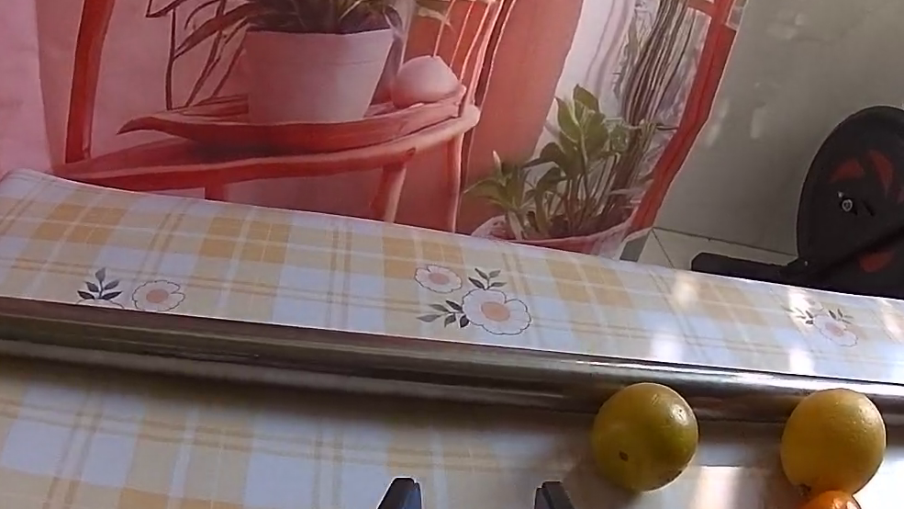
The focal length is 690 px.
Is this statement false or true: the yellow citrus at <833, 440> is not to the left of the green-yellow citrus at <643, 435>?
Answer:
true
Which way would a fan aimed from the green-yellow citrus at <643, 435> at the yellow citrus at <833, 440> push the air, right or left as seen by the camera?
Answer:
right
